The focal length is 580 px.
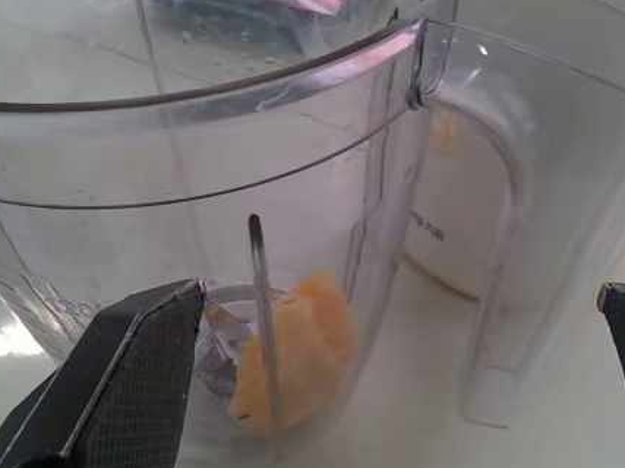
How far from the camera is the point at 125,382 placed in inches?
2.62

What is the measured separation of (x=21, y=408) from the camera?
60 millimetres

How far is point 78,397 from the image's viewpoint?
0.201 feet

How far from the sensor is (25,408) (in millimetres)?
60

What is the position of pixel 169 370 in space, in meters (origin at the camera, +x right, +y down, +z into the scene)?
(-0.020, 0.019, 0.081)

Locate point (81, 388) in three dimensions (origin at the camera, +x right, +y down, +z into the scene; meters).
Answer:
(-0.026, 0.017, 0.063)

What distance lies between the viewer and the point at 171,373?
0.08m

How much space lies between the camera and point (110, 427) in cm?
6.2

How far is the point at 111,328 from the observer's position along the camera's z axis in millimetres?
73

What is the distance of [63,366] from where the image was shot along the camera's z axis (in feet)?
0.21

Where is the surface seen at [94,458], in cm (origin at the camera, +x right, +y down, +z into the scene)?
(-2.3, 2.3, 5.8)

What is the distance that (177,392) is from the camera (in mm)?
84
